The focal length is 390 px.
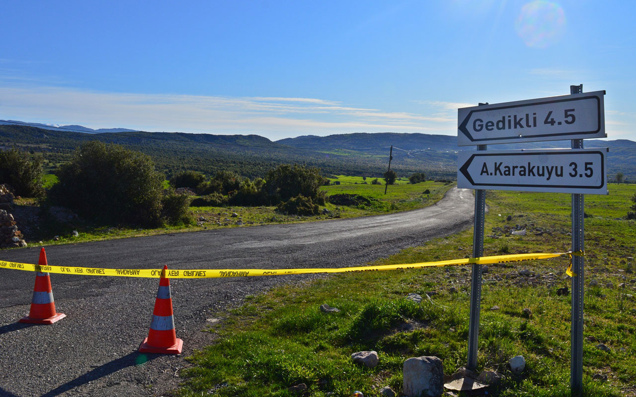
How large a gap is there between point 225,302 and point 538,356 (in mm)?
4984

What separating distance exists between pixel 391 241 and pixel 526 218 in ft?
48.3

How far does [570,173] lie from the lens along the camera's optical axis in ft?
11.7

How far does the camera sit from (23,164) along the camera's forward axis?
655 inches

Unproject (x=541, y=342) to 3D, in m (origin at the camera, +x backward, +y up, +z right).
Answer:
(-4.85, -1.79, 2.77)

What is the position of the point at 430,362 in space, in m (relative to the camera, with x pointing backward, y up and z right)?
(-3.84, -1.61, 1.10)

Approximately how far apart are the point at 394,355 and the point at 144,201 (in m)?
16.0

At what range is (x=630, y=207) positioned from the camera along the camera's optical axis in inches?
1423

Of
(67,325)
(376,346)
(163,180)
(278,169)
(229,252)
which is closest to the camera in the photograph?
(376,346)

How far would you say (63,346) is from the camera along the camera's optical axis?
500 centimetres

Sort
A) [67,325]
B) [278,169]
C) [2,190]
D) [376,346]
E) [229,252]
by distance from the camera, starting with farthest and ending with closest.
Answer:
[278,169], [2,190], [229,252], [67,325], [376,346]

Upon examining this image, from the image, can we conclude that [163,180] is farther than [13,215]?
Yes

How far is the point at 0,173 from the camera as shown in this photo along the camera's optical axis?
52.9ft

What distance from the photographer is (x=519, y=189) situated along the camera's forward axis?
12.7ft

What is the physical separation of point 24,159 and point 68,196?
2.51 metres

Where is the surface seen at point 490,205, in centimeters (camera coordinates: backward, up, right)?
(-4022, -69, 1770)

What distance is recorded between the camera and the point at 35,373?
4285 mm

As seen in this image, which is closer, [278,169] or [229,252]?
[229,252]

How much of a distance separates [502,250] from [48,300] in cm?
1259

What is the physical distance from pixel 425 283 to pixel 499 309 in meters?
2.16

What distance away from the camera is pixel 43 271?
20.0ft

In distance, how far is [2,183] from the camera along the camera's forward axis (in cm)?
1600

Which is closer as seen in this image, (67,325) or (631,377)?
(631,377)
